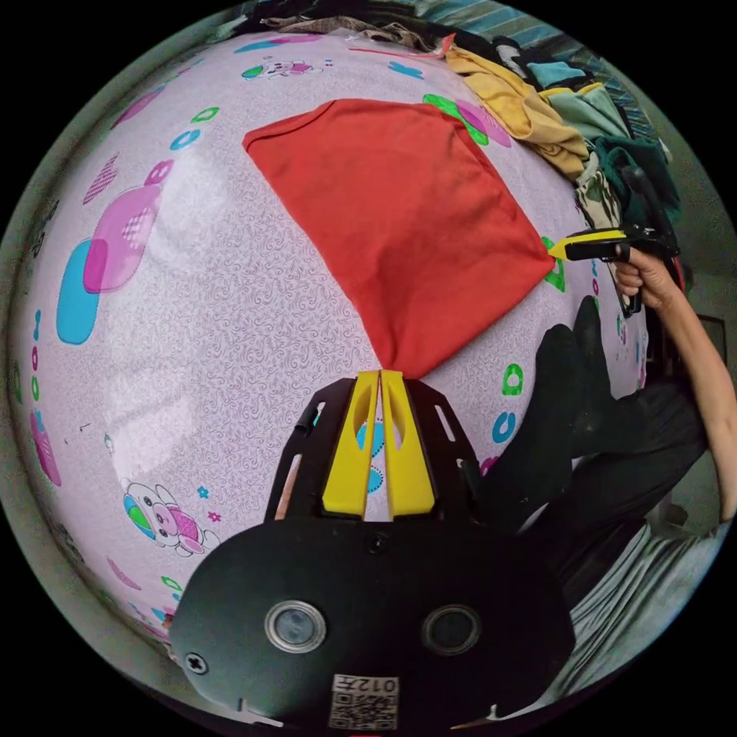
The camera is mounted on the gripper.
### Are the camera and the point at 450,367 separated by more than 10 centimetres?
yes

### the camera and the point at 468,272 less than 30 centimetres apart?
yes

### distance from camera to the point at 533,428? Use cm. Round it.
Approximately 20 centimetres.

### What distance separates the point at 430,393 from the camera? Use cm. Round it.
Close to 10 centimetres.

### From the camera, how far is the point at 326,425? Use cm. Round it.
Estimated at 9 centimetres.

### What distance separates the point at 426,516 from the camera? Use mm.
The point at 426,516 sits about 59 millimetres away.

